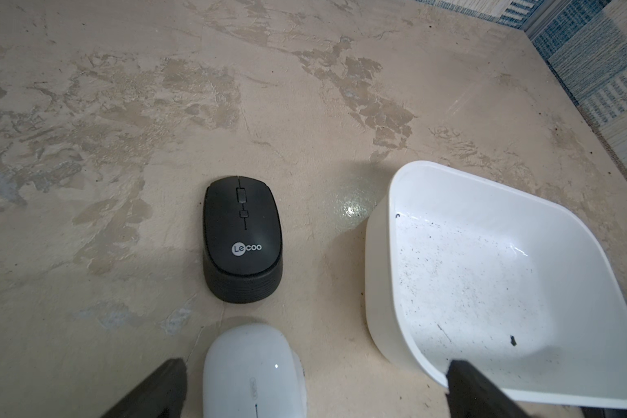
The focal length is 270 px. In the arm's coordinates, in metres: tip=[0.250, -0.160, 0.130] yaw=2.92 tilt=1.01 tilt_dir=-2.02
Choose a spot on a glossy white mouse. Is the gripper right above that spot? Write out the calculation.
Glossy white mouse: pixel (255, 399)
Where the gripper would land: (276, 375)
Gap right in the picture ≈ -0.012 m
Gap up in the picture ≈ -0.011 m
Picture right, in the arm's axes = (cos(yaw), sin(yaw)) = (cos(2.92), sin(2.92)) = (-0.976, 0.220)
Picture up, in the arm's axes = (-sin(yaw), cos(yaw)) = (-0.220, -0.976)
Move = gap right × picture right + gap up × picture up = -0.012 × (-0.976, 0.220) + (-0.011) × (-0.220, -0.976) = (0.014, 0.008) m
Target = tip + move = (0.250, -0.160) + (0.014, 0.008) = (0.264, -0.152) m
Length of the move = √(0.014² + 0.008²) = 0.016 m
Lined up (within 0.02 m)? 0.016 < 0.02, so yes
